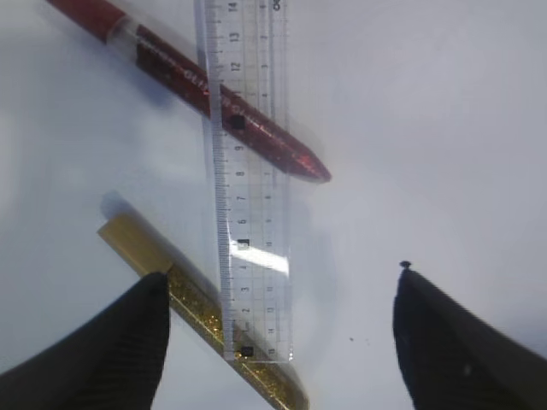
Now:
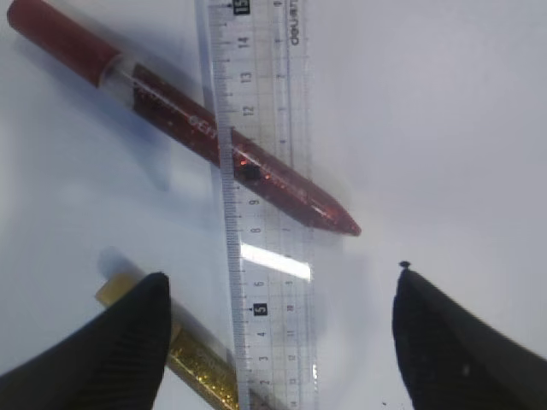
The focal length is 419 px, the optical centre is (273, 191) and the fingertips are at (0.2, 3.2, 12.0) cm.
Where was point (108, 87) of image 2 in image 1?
[115, 44]
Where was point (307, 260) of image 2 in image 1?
[284, 202]
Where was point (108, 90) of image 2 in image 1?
[114, 47]
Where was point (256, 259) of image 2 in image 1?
[240, 199]
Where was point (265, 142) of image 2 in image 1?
[249, 95]
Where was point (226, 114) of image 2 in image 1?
[216, 69]
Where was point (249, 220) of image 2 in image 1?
[235, 164]
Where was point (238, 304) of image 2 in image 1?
[223, 239]
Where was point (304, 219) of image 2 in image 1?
[282, 166]
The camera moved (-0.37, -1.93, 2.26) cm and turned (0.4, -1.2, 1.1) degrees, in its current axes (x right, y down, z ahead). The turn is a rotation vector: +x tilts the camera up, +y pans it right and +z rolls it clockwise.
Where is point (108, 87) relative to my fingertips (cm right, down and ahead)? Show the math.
Same point in image 1: (115, 44)
Lens distortion: small
With the camera's turn undone = (115, 44) rotated by (-0.4, 1.2, -1.1) degrees = (123, 51)
Parallax in y = 51 − 87 = -36 px
Pixels from centre = 51 − 191 = -140 px
Depth = (focal length × move down − pixels from centre × move ahead) / parallax = (419 × (-1.93) − (-140) × 2.26) / (-36) = (-808.67 − (-316.4)) / (-36) = -492.27 / (-36) = 13.7 cm
Right of the camera = (x − centre x) × depth / focal length = (108 − 273) × 13.7 / 419 = -5.4 cm
Down from the camera = (y − centre y) × depth / focal length = (87 − 191) × 13.7 / 419 = -3.4 cm
From the fingertips = (right, down, depth) − fingertips = (-5.4, -3.4, 13.7) − (0.2, 3.2, 12.0) = (-5.6, -6.6, 1.7) cm
Between the fingers? no
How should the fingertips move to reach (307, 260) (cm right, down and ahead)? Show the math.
Same point in image 1: (284, 202)
Lens distortion: small
With the camera's turn undone = (284, 202) rotated by (-0.4, 1.2, -1.1) degrees = (293, 205)
Parallax in y = 205 − 260 = -55 px
Pixels from centre = 205 − 191 = 14 px
Depth = (focal length × move down − pixels from centre × move ahead) / parallax = (419 × (-1.93) − 14 × 2.26) / (-55) = (-808.67 − 31.64) / (-55) = -840.31 / (-55) = 15.3 cm
Right of the camera = (x − centre x) × depth / focal length = (307 − 273) × 15.3 / 419 = 1.2 cm
Down from the camera = (y − centre y) × depth / focal length = (260 − 191) × 15.3 / 419 = 2.5 cm
From the fingertips = (right, down, depth) − fingertips = (1.2, 2.5, 15.3) − (0.2, 3.2, 12.0) = (1.0, -0.7, 3.3) cm
Between the fingers? no
